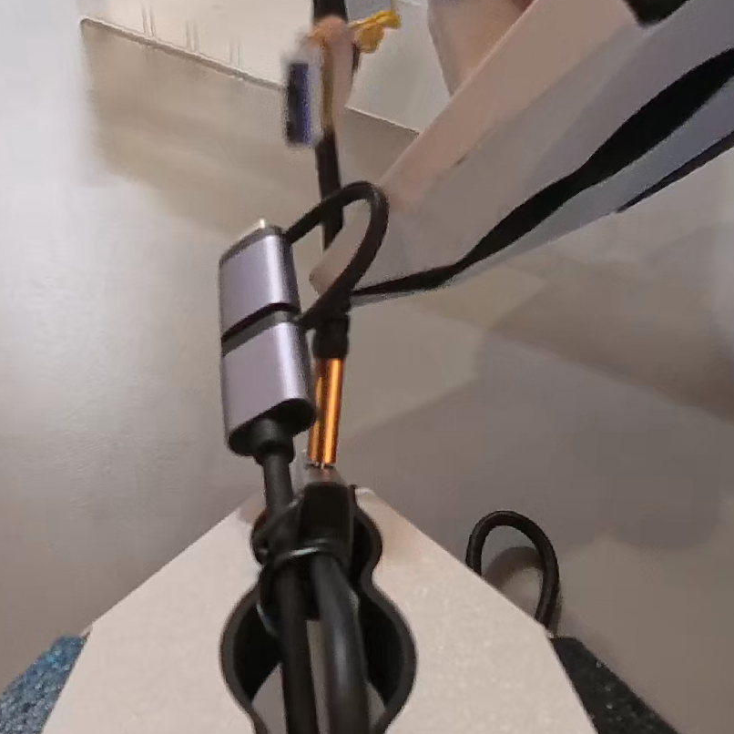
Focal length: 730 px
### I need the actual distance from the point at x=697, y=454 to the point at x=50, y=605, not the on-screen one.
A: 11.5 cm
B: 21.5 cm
B: 21.5 cm

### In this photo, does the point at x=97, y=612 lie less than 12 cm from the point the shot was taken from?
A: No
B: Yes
A: No

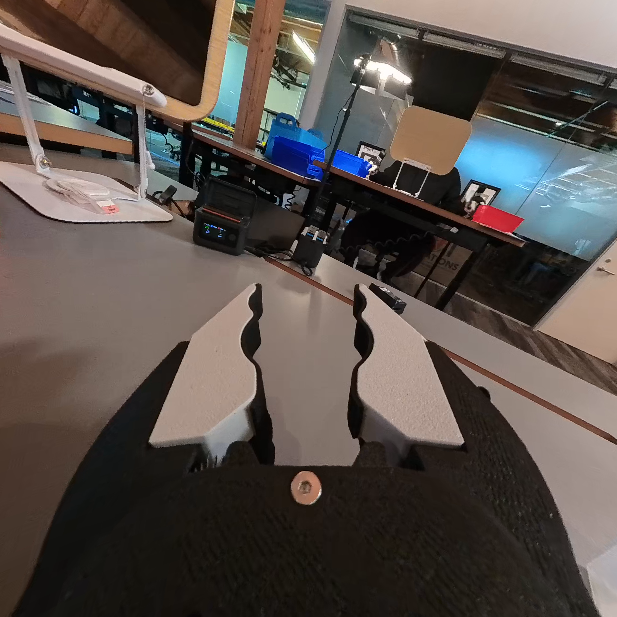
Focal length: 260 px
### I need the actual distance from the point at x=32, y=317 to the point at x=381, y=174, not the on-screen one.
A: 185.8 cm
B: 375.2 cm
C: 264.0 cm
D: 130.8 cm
A: 185.8 cm

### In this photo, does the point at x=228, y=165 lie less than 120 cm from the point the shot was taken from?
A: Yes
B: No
B: No

